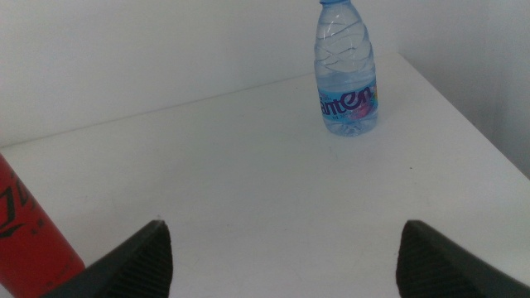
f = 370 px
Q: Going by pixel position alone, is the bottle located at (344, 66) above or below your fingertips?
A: above
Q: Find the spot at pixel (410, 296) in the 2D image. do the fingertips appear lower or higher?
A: higher
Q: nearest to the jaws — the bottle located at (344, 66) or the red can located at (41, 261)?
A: the red can
